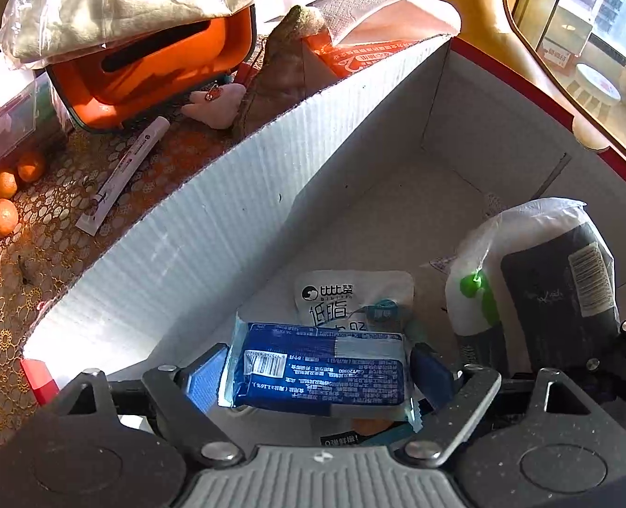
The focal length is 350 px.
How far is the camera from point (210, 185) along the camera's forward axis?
0.406 ft

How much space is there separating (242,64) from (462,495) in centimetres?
34.9

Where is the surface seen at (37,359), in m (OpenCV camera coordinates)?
(-0.100, 0.037, 0.091)

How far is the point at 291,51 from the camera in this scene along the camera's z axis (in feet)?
0.781

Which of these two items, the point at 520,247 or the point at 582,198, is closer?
the point at 520,247

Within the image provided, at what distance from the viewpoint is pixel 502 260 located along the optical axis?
0.432 feet

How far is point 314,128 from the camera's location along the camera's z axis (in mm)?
149

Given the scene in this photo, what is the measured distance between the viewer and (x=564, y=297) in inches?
4.64

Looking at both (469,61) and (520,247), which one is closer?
(520,247)

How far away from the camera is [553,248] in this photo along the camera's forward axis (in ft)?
0.387

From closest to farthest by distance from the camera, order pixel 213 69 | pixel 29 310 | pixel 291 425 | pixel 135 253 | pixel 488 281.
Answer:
pixel 135 253 → pixel 488 281 → pixel 291 425 → pixel 29 310 → pixel 213 69

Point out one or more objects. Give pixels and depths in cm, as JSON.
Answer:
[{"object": "blue pack", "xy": [321, 370], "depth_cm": 13.1}, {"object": "white sachet", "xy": [353, 300], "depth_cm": 19.3}, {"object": "box", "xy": [214, 235], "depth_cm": 14.4}]

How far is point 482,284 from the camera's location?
0.131m

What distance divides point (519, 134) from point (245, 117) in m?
0.212

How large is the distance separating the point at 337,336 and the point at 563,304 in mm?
100

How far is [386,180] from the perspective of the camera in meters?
0.246

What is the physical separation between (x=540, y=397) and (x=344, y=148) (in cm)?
15.2

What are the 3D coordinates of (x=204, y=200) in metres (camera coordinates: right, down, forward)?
(-0.041, -0.021, 0.126)
